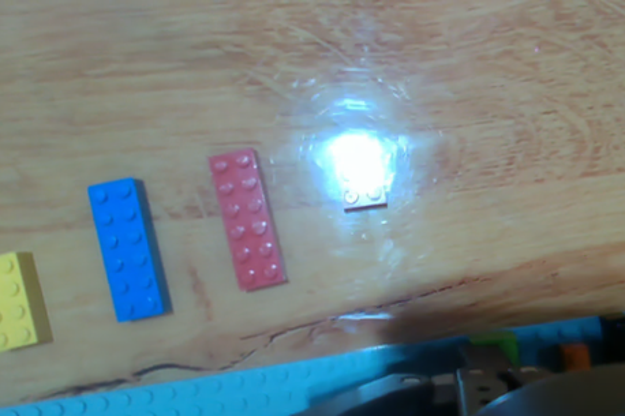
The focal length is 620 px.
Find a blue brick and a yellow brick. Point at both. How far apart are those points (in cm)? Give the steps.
Blue brick: pixel (124, 251), depth ≈ 21.4 cm
Yellow brick: pixel (8, 300), depth ≈ 21.4 cm
Offset across the image ≈ 4.3 cm
Depth offset = 21.4 - 21.4 = 0.0 cm
Straight-line distance = √(offset across the image² + depth offset²) = √(4.3² + 0.0²) = 4.3 cm
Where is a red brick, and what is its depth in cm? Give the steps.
Pixel: (247, 220)
Edge pixels: (231, 151), (264, 286)
Size in the image = √((264 - 231)² + (286 - 151)²) = 139 px
Physical size ≈ 4.9 cm
Distance = focal length × physical size / size in the image = 620 × 4.9 / 139 = 21.9 cm
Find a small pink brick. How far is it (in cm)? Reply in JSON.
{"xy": [366, 195], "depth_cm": 22.2}
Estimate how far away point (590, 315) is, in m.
0.227
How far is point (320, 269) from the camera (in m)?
0.225
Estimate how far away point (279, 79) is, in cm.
22.4
